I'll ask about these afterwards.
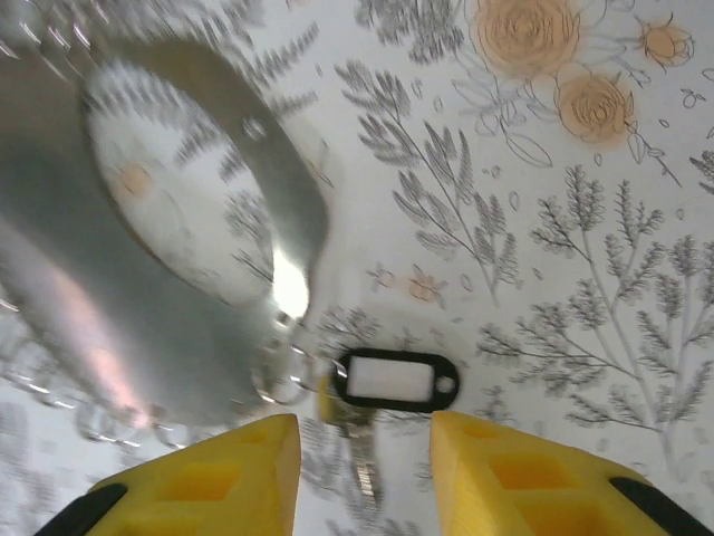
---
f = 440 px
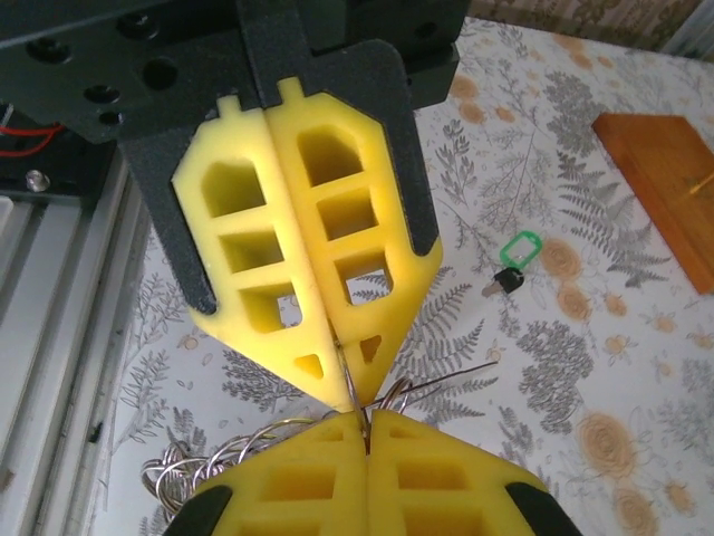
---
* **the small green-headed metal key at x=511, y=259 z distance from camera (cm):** 35.2
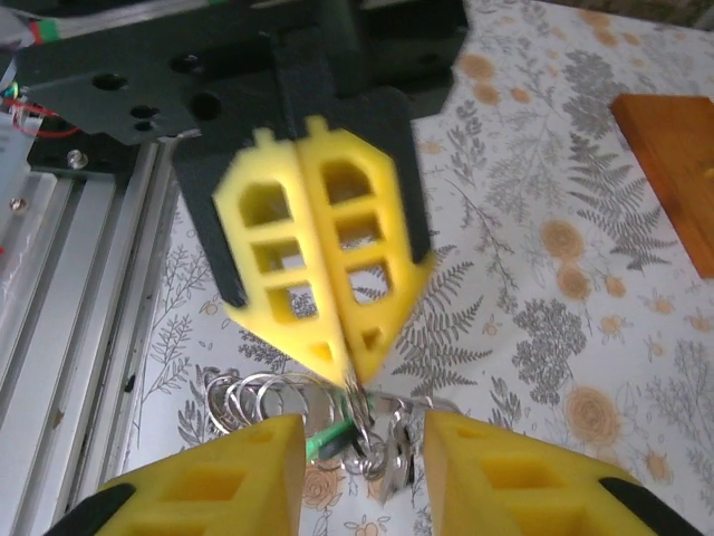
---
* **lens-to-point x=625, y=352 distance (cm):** 33.8
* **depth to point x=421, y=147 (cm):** 39.7
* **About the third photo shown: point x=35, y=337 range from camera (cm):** 27.0
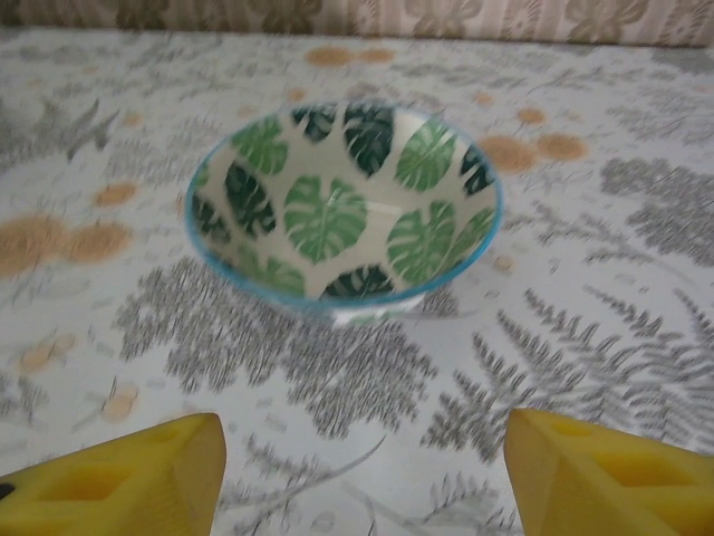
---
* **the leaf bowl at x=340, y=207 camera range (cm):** 22.4
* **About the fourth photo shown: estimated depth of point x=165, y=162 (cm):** 27.2
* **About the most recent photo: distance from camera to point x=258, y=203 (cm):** 20.2
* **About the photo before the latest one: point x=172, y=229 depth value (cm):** 32.0
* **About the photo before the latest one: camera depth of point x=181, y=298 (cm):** 29.7
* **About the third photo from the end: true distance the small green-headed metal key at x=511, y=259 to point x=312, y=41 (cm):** 30.6
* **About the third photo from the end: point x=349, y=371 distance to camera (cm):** 9.0
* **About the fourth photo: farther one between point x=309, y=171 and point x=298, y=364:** point x=309, y=171
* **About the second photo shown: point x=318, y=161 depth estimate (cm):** 8.6
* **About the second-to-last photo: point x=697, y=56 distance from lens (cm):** 55.2
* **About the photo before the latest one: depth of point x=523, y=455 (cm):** 7.1
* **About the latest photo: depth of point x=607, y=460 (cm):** 7.1
